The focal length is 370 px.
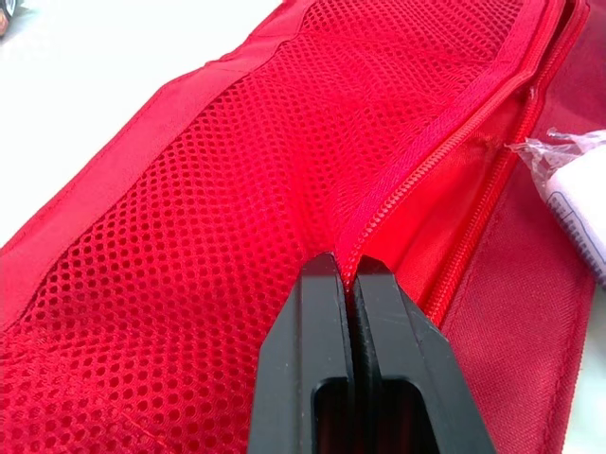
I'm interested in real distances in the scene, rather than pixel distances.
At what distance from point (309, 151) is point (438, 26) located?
0.278 ft

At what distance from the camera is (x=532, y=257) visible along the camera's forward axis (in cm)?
11.1

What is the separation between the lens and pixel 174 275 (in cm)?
10.7

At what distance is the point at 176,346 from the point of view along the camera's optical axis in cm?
9.8

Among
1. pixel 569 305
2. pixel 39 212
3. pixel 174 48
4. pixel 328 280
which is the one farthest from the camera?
pixel 174 48

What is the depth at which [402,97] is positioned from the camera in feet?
0.438

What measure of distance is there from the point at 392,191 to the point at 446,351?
0.040 metres

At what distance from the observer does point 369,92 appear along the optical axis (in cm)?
13.9

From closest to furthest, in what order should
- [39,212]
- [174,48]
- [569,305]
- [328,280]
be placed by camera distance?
[328,280]
[569,305]
[39,212]
[174,48]

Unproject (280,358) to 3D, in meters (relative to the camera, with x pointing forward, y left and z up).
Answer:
(0.061, 0.004, -0.021)

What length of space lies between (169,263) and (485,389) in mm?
91

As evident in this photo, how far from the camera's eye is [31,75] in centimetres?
25.2

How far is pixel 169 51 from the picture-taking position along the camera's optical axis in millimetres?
251

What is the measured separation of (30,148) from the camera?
217mm

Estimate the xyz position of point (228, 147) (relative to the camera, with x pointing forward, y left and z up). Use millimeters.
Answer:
(134, 27, 30)

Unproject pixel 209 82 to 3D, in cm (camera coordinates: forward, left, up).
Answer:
(16.3, 4.1, 6.5)

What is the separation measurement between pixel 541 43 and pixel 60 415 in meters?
0.193

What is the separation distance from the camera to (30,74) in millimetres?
253

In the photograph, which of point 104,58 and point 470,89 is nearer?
point 470,89

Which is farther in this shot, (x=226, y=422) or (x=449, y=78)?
(x=449, y=78)

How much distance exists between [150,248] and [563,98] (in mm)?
158

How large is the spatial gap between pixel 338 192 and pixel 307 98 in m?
0.047
